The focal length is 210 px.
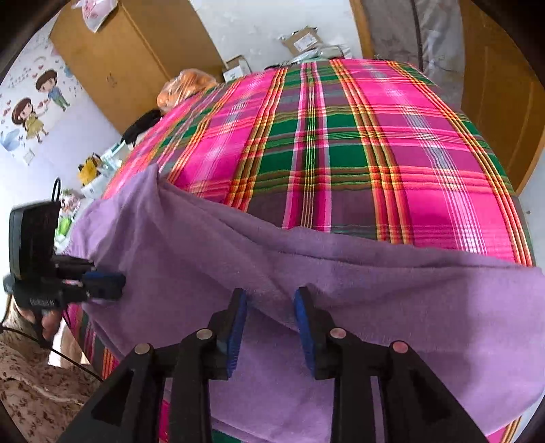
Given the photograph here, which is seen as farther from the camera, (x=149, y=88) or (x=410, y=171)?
(x=149, y=88)

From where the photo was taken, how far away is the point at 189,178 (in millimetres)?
255

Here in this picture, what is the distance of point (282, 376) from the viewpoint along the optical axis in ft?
0.347

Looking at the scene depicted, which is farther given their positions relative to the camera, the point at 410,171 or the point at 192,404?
the point at 410,171

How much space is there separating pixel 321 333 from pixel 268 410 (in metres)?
0.073

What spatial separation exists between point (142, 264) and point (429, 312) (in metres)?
0.246

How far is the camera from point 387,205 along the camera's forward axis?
0.145 meters

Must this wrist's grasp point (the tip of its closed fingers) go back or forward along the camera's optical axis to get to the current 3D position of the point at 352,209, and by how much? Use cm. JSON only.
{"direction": "forward", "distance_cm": 2.5}

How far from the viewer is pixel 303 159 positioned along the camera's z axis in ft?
0.658

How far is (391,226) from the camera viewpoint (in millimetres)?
136

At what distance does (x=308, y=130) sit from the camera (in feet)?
0.743

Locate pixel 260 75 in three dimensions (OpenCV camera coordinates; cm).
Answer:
(-2.7, -43.4, 42.9)

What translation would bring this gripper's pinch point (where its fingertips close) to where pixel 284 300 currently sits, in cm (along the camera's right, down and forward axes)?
(0.8, 0.0, -0.7)

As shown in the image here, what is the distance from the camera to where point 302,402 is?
0.308 feet

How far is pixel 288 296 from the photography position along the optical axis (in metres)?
0.123

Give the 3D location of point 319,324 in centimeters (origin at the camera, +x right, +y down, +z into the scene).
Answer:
(2.2, 3.7, 8.4)

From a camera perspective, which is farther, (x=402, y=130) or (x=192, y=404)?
(x=402, y=130)

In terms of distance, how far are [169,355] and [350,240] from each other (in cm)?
11.9

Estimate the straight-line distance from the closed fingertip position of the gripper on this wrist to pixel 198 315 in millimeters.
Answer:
61

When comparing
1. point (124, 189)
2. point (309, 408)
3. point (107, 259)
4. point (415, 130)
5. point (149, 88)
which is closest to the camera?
point (309, 408)

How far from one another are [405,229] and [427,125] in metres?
0.167

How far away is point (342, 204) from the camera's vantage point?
0.523ft

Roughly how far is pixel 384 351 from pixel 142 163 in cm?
48.8

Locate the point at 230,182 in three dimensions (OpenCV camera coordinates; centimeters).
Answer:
(-4.3, -6.1, 21.8)

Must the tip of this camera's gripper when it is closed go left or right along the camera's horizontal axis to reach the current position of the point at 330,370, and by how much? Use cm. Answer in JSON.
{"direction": "right", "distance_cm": 2.2}

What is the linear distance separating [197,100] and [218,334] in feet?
2.068

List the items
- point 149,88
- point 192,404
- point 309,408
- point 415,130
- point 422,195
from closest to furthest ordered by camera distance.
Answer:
point 192,404 < point 309,408 < point 422,195 < point 415,130 < point 149,88
